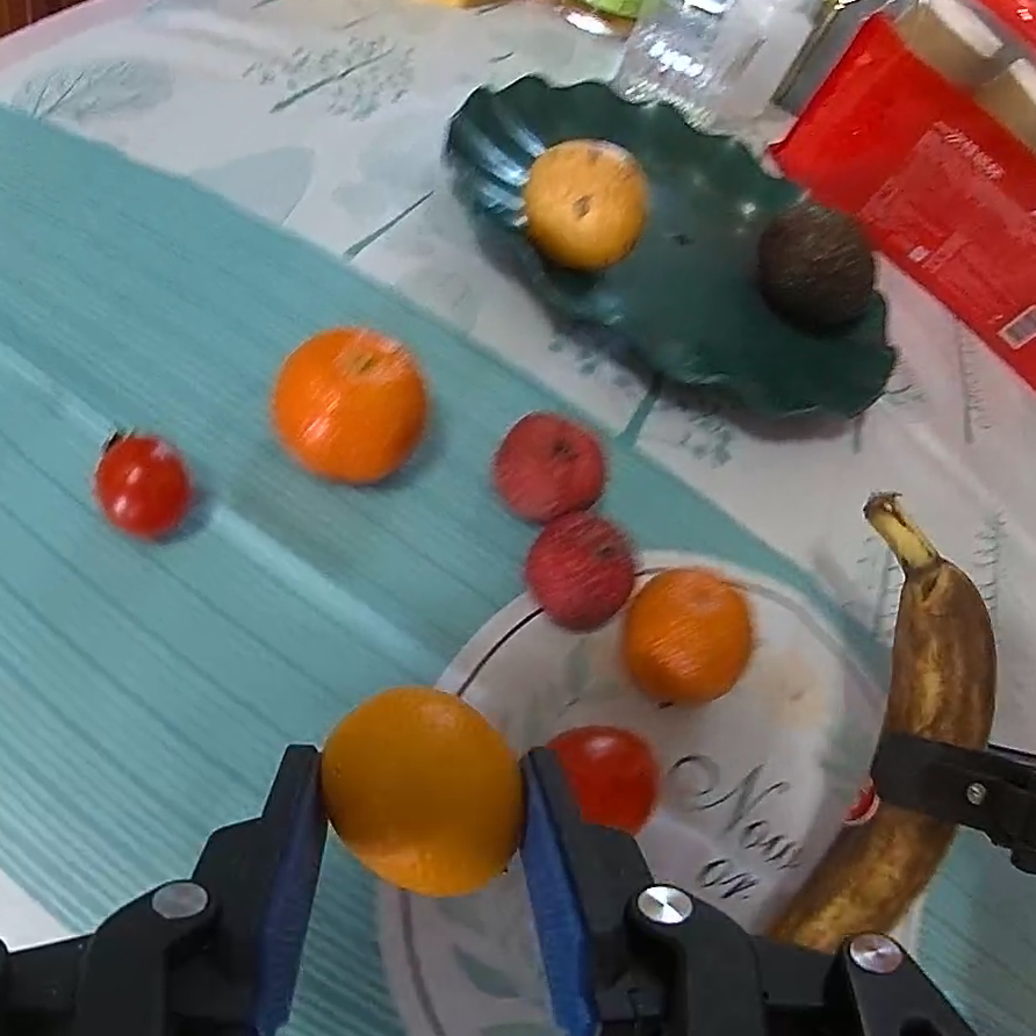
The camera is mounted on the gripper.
On the screen, to get to the pale plate at <765, 768>, which vertical direction does the small red fruit at <546, 465> need to take?
down
Find the pale plate at <765, 768> in the image. Is the small red fruit at <546, 465> to the right or left of it?
left
Toward the small red fruit at <546, 465> in the image: is the green plate at <682, 302> moved up or down?
down
So the gripper opens to 0.74 inches. Is the small red fruit at <546, 465> narrow enough for it? Reply YES or NO.
NO
